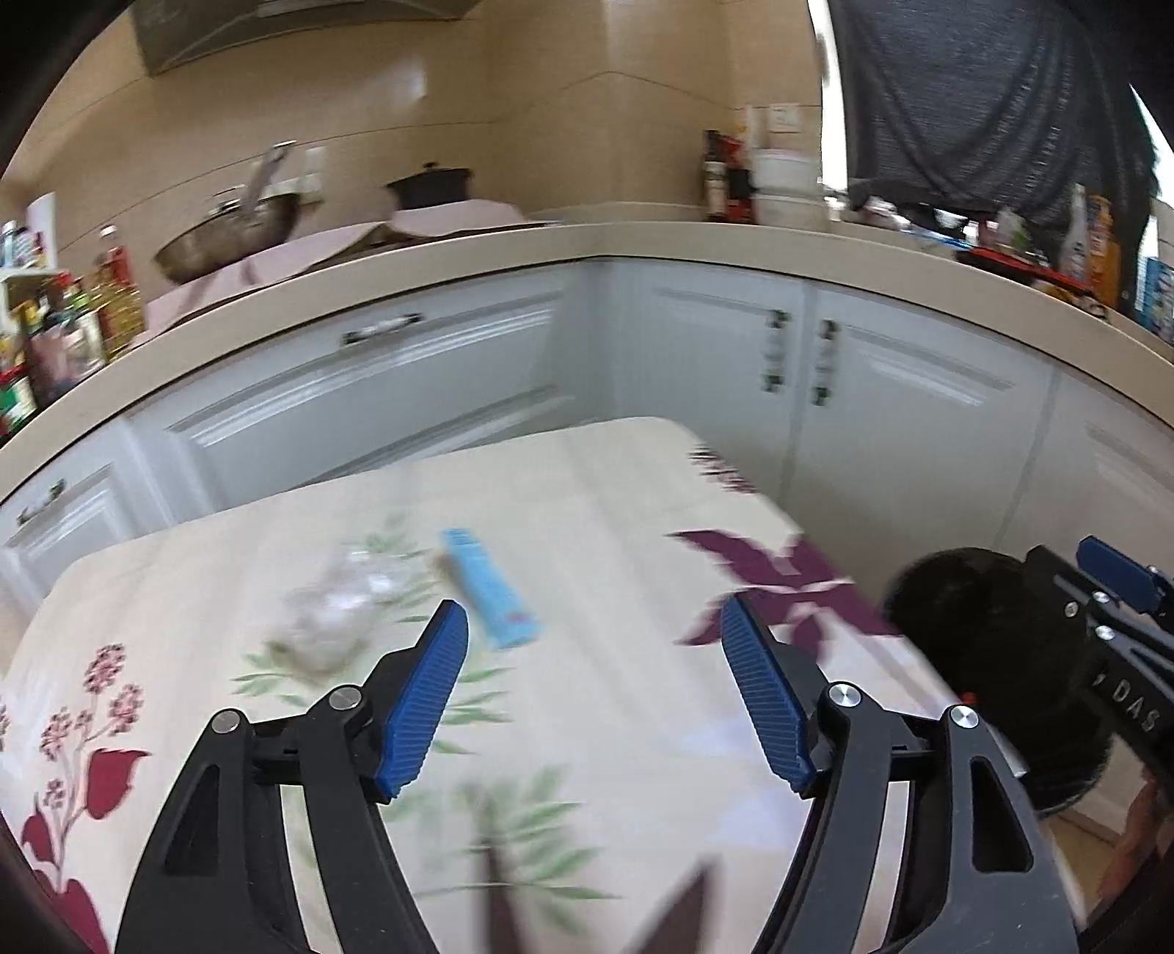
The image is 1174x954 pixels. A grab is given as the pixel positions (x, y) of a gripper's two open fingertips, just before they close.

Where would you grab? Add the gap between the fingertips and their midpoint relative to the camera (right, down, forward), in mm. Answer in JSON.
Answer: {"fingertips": [[285, 645], [404, 595]], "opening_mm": 76, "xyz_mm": [-132, 68, 206]}

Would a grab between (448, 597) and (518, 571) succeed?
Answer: Yes

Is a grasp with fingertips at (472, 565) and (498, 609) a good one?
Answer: No

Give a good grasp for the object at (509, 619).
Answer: [[451, 600], [517, 572]]

